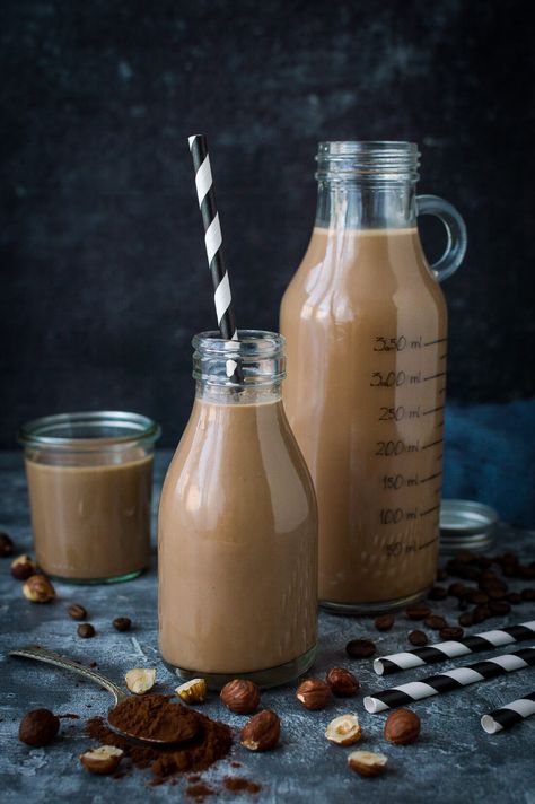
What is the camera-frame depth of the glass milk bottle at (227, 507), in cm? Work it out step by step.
Edge pixels: (239, 329), (239, 678)
Physical size parallel to the image plane ≈ 13.1 cm
Size in pixels = 678 - 329 = 349 px
Focal length ≈ 1540 px
Distance = focal length * physical size / size in pixels = 1540 * 13.1 / 349 = 57.8 cm
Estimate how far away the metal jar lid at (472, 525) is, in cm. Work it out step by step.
Edge pixels: (439, 525), (497, 525)
Physical size parallel to the image plane ≈ 2.9 cm
Size in pixels = 497 - 439 = 58 px
Distance = focal length * physical size / size in pixels = 1540 * 2.9 / 58 = 77.0 cm
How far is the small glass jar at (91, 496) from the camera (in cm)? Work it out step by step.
Edge pixels: (91, 411), (91, 583)
Physical size parallel to the image plane ≈ 7.9 cm
Size in pixels = 583 - 411 = 172 px
Distance = focal length * physical size / size in pixels = 1540 * 7.9 / 172 = 70.7 cm
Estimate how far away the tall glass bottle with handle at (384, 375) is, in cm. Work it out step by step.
Edge pixels: (387, 141), (343, 612)
Physical size parallel to the image plane ≈ 19.6 cm
Size in pixels = sqrt((387 - 343)^2 + (612 - 141)^2) = 473 px
Distance = focal length * physical size / size in pixels = 1540 * 19.6 / 473 = 63.8 cm
